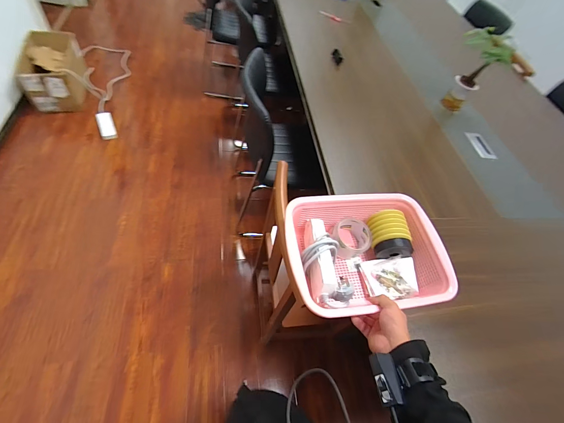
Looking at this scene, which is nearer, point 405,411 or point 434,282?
point 405,411

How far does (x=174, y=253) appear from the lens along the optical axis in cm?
138.2

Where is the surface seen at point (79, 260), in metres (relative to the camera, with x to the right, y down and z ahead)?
(-0.903, 0.216, 1.279)

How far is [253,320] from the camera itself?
128.1 cm

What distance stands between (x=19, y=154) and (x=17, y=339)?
0.95 m

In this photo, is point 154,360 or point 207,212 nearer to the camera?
point 154,360

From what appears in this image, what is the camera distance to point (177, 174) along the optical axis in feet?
5.42

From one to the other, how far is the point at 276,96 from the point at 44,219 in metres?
1.59

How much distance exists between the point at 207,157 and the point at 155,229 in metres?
0.55

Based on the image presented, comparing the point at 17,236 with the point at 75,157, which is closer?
the point at 17,236

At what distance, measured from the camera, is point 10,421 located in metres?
0.95

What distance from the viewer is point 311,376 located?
117.3cm

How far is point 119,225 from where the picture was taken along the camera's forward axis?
4.613ft

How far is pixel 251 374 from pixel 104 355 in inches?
22.64

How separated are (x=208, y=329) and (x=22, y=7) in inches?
79.58

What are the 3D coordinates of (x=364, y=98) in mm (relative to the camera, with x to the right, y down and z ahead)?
(369, -503, 1285)

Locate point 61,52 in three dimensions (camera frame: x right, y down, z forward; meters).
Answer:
(-1.304, -0.938, 1.698)

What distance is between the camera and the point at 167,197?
1.55 meters

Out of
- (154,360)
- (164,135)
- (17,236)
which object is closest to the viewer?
(154,360)

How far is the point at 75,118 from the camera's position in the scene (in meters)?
1.69

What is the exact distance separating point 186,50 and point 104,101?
819 millimetres

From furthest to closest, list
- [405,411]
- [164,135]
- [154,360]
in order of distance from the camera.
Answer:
[164,135], [154,360], [405,411]

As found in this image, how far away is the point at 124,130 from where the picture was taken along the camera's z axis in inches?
67.63
